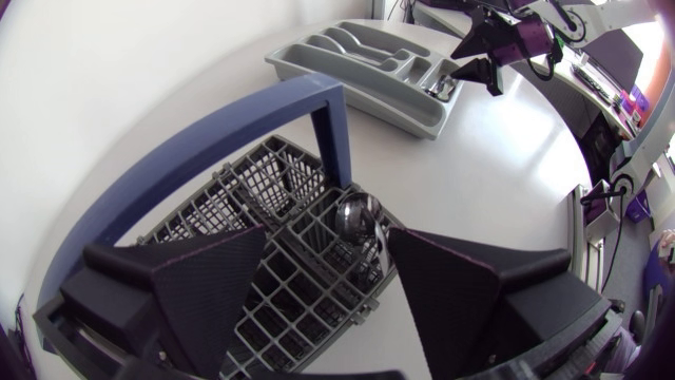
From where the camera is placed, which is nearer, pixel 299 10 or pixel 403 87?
pixel 403 87

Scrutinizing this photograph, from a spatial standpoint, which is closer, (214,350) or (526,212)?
(214,350)

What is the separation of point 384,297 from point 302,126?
0.923 ft

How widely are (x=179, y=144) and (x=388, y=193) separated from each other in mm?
271

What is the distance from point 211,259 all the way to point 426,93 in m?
0.405

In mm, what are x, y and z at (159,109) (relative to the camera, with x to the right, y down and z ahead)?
(-401, -151, 456)

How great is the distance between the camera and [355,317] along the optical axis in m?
0.116

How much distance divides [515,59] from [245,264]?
39.9cm

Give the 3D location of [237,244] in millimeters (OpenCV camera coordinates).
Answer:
(-33, 27, 82)

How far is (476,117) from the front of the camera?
1.295 ft

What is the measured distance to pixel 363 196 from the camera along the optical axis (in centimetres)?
13.4

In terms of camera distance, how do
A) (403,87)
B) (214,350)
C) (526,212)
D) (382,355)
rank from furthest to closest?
(403,87)
(526,212)
(382,355)
(214,350)

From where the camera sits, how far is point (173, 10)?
0.384 metres

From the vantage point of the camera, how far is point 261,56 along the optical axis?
561 millimetres

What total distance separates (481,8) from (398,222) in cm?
31.8

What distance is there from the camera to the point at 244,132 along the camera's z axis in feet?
0.256

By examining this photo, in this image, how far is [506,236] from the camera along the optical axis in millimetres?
252

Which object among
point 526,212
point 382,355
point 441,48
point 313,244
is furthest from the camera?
point 441,48

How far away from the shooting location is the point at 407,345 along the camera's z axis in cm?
19.1

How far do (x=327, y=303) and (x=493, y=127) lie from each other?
0.442m

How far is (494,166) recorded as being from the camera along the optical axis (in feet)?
1.064

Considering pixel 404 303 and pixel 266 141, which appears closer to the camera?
pixel 266 141

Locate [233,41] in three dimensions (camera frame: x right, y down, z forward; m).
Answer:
(-0.278, -0.386, 0.594)
